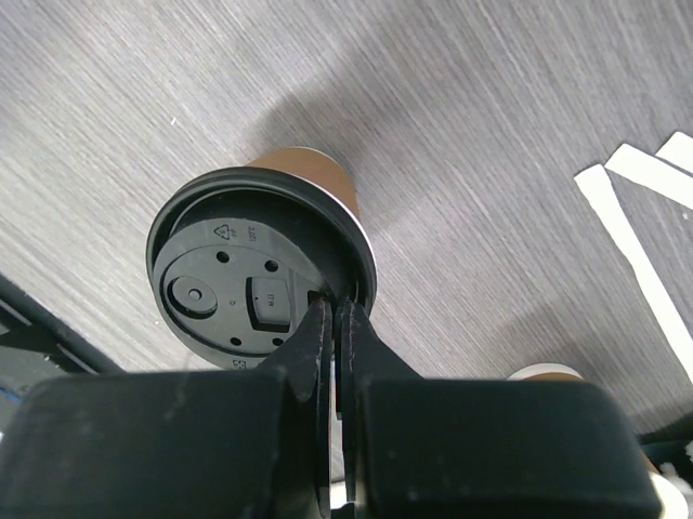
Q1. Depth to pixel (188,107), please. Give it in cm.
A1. 22.5 cm

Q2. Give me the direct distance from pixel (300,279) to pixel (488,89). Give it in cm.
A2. 14.5 cm

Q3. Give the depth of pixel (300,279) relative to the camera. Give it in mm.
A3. 141 mm

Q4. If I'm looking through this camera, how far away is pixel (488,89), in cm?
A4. 21.2 cm

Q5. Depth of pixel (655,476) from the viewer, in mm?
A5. 210 mm

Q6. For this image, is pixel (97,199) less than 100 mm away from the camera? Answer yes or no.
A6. No

